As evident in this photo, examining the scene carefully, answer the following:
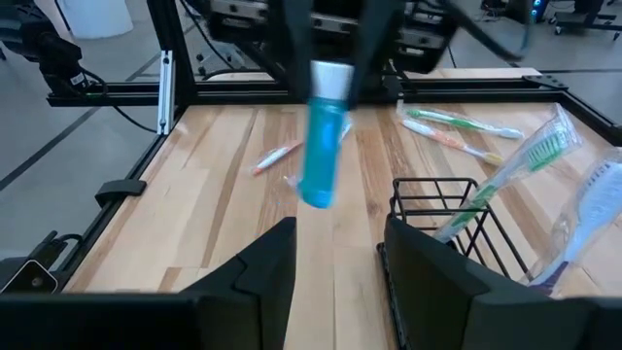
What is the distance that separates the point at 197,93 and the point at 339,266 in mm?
466

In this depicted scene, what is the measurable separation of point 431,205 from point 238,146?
304mm

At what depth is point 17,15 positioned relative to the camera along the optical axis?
516mm

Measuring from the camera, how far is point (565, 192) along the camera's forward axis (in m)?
0.413

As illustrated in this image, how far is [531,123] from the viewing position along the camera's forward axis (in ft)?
1.791

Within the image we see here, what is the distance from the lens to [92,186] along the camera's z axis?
1656 millimetres

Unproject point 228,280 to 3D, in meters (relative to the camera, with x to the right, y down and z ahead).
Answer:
(-0.017, 0.021, 0.063)

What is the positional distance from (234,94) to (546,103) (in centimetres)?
60.8

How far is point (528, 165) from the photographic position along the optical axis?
19.6 centimetres

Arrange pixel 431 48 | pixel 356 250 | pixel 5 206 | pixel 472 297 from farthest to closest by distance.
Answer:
pixel 5 206 → pixel 356 250 → pixel 431 48 → pixel 472 297

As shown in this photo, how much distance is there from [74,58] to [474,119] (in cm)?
75.9

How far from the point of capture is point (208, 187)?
1.419 ft

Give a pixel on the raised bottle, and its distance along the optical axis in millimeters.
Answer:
[323,134], 195 millimeters

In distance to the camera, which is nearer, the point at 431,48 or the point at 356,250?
the point at 431,48

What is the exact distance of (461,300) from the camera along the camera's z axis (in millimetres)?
59

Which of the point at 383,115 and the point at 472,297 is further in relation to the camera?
the point at 383,115

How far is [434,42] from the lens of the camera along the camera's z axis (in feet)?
0.776

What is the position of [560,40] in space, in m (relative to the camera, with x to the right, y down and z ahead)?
(2.903, -1.577, 3.625)
